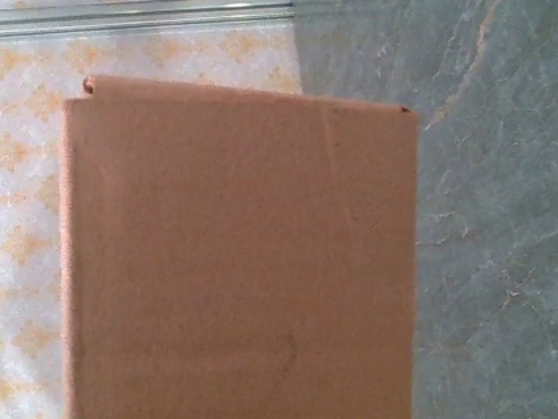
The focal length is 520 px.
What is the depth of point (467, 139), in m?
0.40
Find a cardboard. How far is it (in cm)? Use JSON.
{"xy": [236, 345], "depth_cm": 6.1}
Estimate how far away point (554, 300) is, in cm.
32.8
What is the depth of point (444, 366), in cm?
48.2
